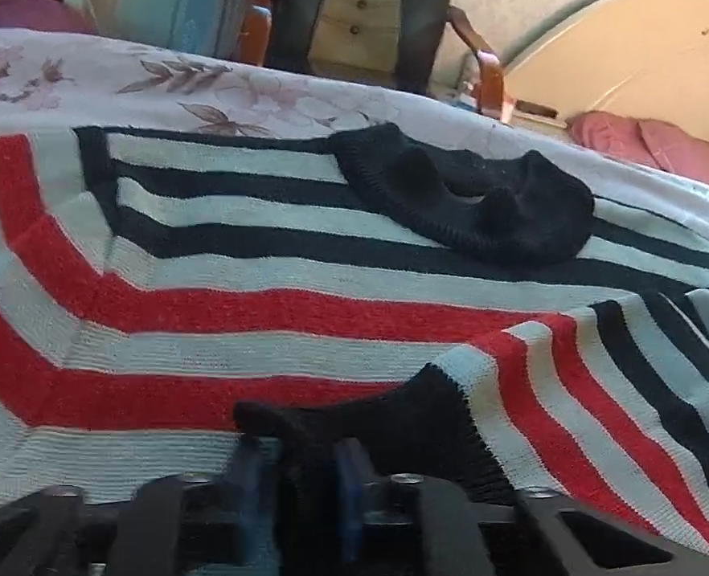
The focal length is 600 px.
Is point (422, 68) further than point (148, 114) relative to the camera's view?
Yes

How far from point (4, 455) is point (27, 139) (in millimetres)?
141

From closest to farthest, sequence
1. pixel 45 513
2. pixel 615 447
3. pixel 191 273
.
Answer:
pixel 45 513 → pixel 615 447 → pixel 191 273

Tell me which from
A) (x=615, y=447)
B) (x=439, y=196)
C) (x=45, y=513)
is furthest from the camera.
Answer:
(x=439, y=196)

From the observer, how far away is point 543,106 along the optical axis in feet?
5.47

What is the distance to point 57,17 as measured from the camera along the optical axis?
120.8 centimetres

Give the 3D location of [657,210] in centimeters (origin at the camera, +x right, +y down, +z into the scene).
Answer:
(20.9, -5.4, 37.7)

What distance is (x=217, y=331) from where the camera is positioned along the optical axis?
0.609 feet

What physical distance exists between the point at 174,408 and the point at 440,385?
0.07 meters

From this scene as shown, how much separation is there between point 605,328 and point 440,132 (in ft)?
0.54

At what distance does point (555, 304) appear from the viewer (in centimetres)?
25.1

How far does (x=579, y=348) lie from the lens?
0.21 metres

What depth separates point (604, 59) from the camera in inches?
62.10

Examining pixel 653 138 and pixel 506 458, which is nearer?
pixel 506 458

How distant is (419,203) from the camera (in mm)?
269

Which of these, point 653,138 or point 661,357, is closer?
point 661,357

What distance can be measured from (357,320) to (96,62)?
0.743 ft

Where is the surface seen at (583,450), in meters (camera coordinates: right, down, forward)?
(0.071, 0.049, 0.173)

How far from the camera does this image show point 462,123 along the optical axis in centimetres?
35.8

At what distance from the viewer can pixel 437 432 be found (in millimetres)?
161

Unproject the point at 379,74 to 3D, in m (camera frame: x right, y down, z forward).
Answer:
(0.066, -0.515, 1.402)

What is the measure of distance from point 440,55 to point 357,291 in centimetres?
142.5

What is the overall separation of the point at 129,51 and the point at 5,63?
0.247 ft
